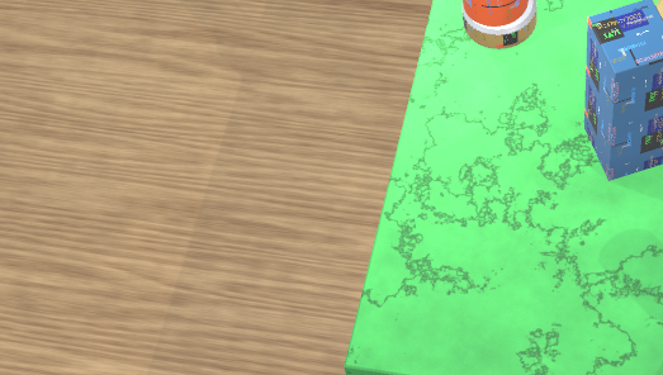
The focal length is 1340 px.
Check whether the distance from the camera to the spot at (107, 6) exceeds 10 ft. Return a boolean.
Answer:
false
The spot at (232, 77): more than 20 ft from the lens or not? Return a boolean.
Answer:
false
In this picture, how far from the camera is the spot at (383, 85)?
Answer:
8.0 ft
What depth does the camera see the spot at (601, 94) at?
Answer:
4.4 ft
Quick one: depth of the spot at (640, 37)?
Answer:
4.2 ft
